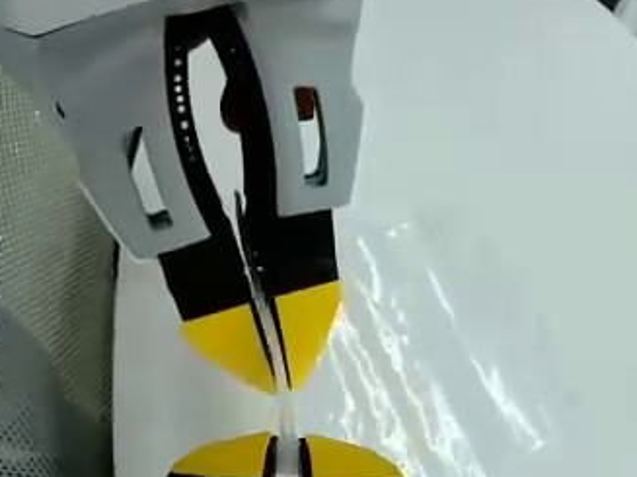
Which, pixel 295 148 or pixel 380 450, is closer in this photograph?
pixel 295 148

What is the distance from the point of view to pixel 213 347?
0.123 m

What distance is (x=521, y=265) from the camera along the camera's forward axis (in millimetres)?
268

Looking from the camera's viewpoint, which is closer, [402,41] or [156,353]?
[156,353]

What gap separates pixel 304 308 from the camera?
0.125 m

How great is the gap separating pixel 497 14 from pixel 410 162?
43.1 cm

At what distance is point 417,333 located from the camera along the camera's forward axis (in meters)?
0.226

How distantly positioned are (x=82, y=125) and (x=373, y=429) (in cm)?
18.6

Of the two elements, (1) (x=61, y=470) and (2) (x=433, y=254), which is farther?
(2) (x=433, y=254)

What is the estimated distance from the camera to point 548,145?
357 mm

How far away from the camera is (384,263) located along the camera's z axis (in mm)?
246

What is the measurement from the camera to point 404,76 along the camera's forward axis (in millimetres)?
361

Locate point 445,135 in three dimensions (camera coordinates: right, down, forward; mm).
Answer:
(107, -86, 325)

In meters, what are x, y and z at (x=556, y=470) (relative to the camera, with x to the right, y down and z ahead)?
(0.150, 0.141, 0.192)

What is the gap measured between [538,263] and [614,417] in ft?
0.432

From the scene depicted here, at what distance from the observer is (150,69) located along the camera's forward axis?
8.0 cm

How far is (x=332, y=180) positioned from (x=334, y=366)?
12.8 cm
